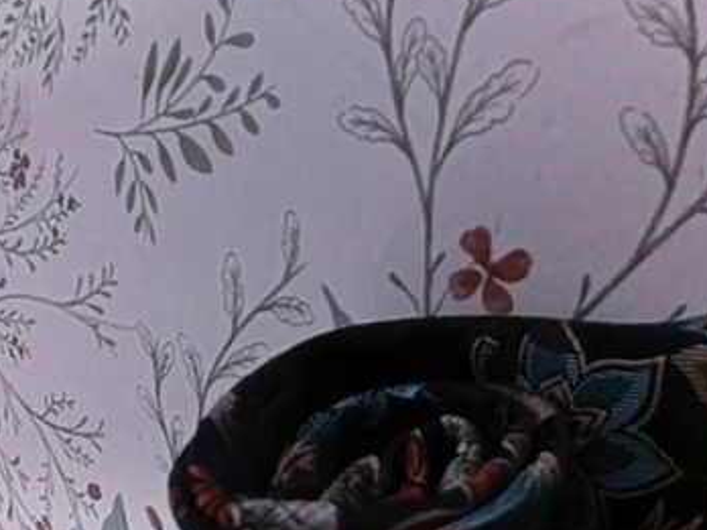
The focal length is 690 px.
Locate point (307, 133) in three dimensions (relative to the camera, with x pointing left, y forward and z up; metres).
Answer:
(0.009, 0.130, 0.025)

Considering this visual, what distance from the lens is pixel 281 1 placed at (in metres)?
0.13

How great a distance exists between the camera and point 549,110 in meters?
0.10

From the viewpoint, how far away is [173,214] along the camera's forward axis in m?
0.16

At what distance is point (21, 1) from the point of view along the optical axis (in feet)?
0.68

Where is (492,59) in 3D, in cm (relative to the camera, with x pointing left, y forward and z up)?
(-2.2, 10.5, 3.3)

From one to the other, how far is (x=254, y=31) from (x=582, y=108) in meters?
0.07

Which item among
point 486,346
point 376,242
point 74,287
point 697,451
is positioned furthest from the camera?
point 74,287

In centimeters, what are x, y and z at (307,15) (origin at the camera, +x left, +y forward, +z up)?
(1.0, 12.8, 4.8)

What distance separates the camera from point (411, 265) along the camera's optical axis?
0.384ft

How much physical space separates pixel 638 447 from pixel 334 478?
4.0 cm

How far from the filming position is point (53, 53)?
0.19 meters

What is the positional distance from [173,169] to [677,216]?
0.11 metres

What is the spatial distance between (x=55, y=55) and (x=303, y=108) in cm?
10.6

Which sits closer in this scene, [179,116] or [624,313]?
[624,313]

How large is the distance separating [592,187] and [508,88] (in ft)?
0.07

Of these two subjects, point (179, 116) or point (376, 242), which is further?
point (179, 116)

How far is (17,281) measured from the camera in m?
0.21

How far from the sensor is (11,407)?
0.740 feet

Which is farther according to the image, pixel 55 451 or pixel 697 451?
pixel 55 451

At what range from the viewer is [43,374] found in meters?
0.20

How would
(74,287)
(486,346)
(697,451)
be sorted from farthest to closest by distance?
(74,287), (486,346), (697,451)

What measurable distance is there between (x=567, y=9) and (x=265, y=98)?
6.4cm
